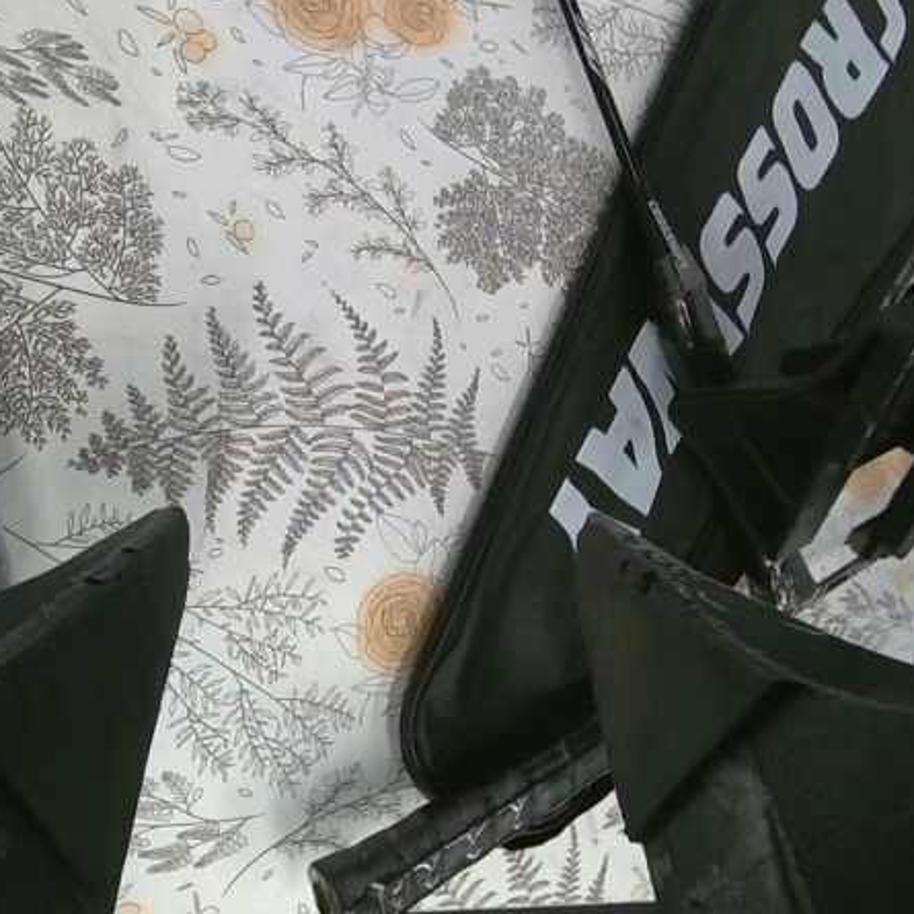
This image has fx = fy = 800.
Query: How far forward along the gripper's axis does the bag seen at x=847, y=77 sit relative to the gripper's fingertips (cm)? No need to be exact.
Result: 32 cm
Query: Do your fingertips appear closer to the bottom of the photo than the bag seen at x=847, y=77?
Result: yes
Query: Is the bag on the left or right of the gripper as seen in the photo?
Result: right
